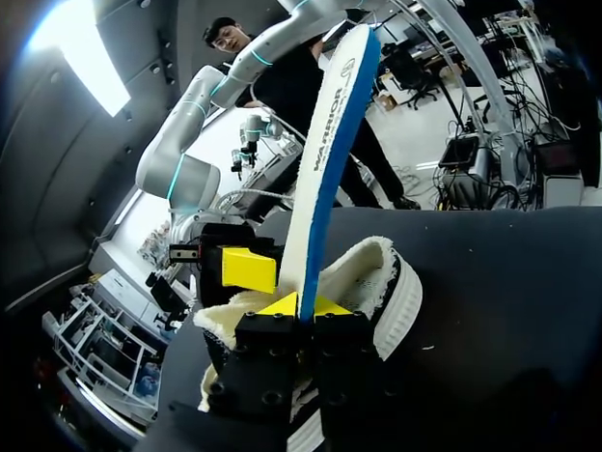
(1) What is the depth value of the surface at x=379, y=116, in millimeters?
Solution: approximately 3599 mm
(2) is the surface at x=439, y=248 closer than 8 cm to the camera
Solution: no
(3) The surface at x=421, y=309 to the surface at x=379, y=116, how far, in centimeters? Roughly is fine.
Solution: approximately 447 cm
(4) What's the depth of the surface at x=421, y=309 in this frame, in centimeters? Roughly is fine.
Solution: approximately 13 cm
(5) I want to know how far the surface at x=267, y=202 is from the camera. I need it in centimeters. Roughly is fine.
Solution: approximately 127 cm
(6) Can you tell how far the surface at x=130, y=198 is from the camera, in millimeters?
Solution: approximately 3423 mm
